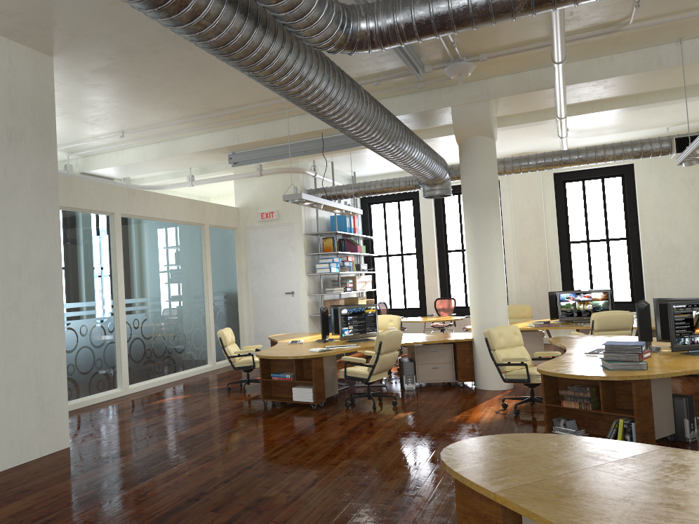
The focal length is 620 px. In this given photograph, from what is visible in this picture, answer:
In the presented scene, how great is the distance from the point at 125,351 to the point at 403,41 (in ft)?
23.9

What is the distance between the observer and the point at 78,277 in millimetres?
8970

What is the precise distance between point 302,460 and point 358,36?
3.82 meters

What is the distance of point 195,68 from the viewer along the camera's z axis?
754cm

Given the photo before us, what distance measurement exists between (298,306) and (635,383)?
27.7ft

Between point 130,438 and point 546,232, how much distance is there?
1167cm

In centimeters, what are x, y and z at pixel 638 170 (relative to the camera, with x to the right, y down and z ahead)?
(622, -201, 1525)

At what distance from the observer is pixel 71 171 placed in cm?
1136

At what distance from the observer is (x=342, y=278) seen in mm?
15298

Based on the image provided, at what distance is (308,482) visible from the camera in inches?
210

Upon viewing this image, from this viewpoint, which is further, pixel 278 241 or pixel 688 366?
pixel 278 241

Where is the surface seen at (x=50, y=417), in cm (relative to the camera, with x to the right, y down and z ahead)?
(-319, 168, 625)

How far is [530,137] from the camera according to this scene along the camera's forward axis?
45.6 ft

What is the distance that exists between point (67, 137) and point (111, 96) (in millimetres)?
2451

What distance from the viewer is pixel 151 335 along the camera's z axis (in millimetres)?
10701

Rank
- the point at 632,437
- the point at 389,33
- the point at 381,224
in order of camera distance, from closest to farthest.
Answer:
the point at 389,33 < the point at 632,437 < the point at 381,224

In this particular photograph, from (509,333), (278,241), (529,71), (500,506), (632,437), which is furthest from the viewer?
(278,241)

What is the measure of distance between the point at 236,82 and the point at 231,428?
451 centimetres

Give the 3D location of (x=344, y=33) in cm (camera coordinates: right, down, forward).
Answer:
(-4, -162, 449)

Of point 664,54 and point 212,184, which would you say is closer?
point 664,54

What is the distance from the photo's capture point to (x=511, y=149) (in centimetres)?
1503

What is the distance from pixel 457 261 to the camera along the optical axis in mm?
22884

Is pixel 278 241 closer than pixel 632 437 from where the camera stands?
No
